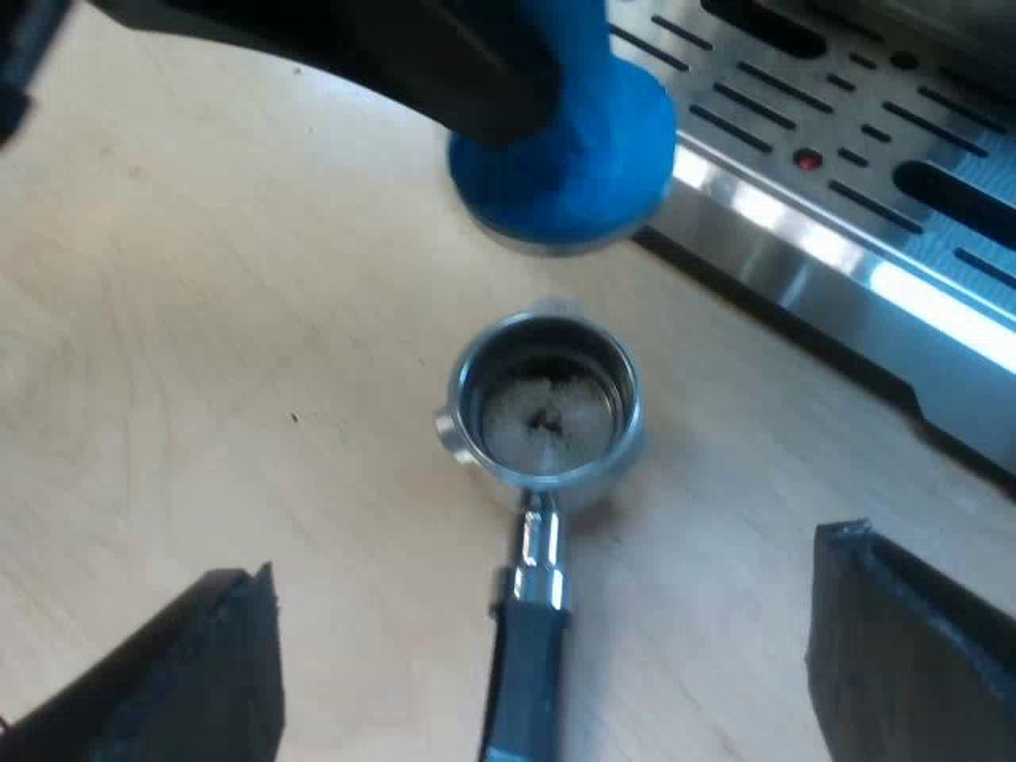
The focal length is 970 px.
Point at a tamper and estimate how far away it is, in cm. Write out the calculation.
Location: (559, 137)
Edges: (519, 241), (614, 54)
Apparent size = sqrt((614 - 519)**2 + (241 - 54)**2) = 210 px
Physical size ~ 4.2 cm
Depth = focal length * physical size / apparent size = 970 * 4.2 / 210 = 19.4 cm
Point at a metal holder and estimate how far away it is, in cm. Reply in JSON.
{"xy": [546, 416], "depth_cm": 31.5}
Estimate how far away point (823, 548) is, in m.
0.108
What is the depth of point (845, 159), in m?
0.353
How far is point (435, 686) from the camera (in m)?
0.315
